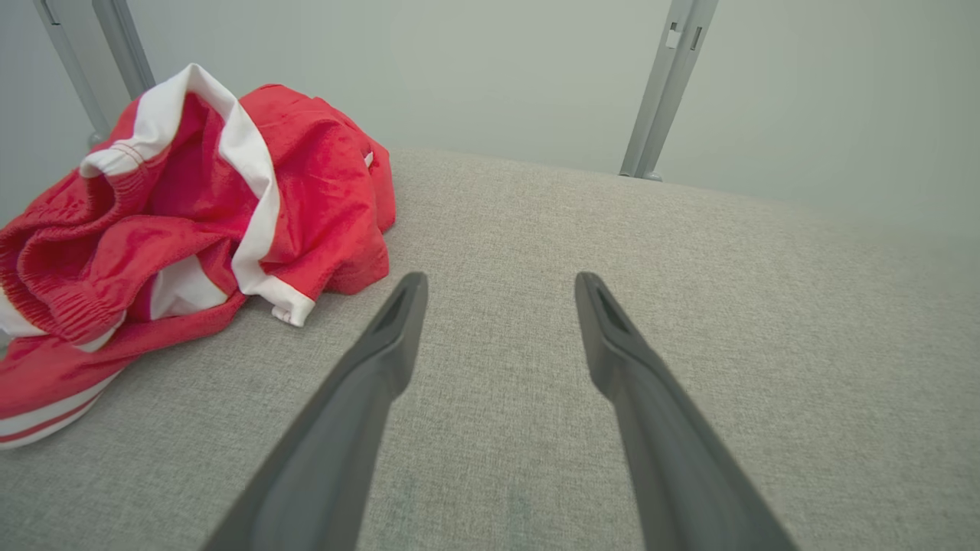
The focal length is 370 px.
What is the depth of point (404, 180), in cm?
36.5
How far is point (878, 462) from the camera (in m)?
0.18
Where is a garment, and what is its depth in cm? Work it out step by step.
Pixel: (192, 207)
Edge pixels: (117, 123), (209, 335)
Span in pixels = sqrt((209 - 117)^2 + (335 - 123)^2) = 231 px
Real span: about 12.0 cm
Distance = focal length * real span / span in pixels = 370 * 12.0 / 231 = 19.2 cm
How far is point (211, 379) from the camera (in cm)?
19.2
